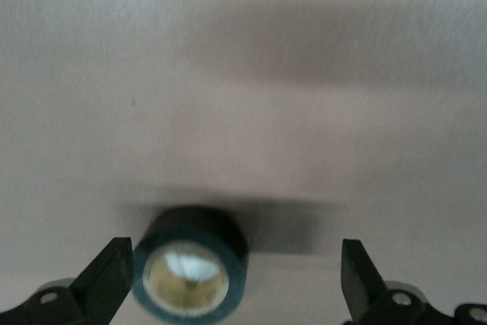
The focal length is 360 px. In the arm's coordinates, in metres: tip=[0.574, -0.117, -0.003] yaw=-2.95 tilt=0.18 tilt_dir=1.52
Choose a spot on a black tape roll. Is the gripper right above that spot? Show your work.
Black tape roll: pixel (188, 266)
Spot straight below the gripper: (236, 262)
Error right in the picture ~ -0.019 m
Error up in the picture ~ 0.007 m
Picture right, in the arm's axes = (cos(yaw), sin(yaw)) = (cos(-2.95), sin(-2.95)) = (-0.982, -0.190)
Picture up, in the arm's axes = (-sin(yaw), cos(yaw)) = (0.190, -0.982)
Move = error right * picture right + error up * picture up = -0.019 * (-0.982, -0.190) + 0.007 * (0.190, -0.982) = (0.020, -0.003) m
Target = tip + move = (0.574, -0.117) + (0.020, -0.003) = (0.594, -0.120) m
Length of the move = sqrt(0.020**2 + (-0.003)**2) = 0.02022 m
Lined up (within 0.02 m)? 0.02022 >= 0.02, so no
